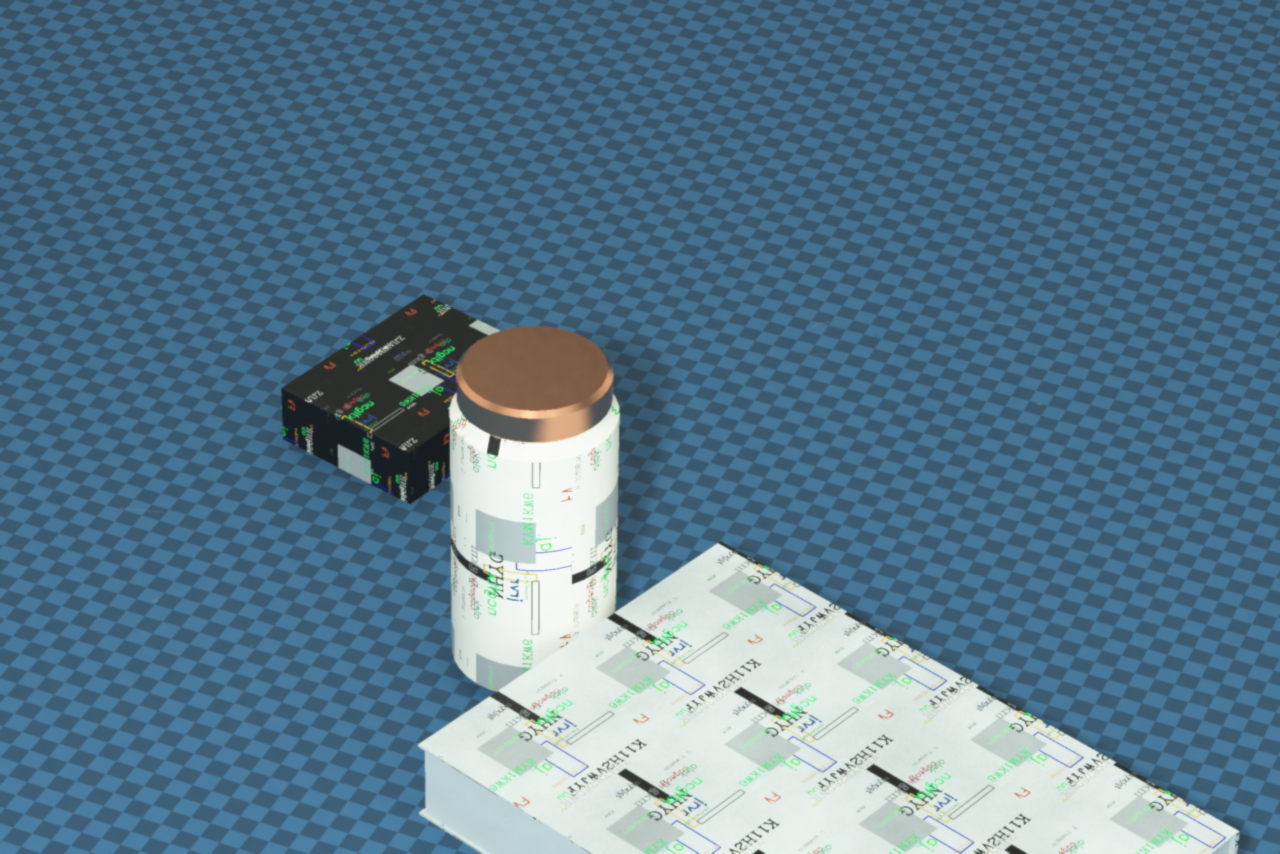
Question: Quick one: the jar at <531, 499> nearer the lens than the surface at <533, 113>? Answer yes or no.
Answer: Yes

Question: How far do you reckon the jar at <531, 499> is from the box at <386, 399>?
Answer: Estimated: 0.2 m.

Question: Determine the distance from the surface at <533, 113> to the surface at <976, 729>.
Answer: approx 0.5 m

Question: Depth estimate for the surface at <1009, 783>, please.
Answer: The surface at <1009, 783> sits about 1.6 m away.

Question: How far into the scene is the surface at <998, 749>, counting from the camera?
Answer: 1.6 m or so.

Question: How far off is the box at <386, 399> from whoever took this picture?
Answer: 1.8 m.

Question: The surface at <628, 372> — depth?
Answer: Somewhere near 1.9 m.

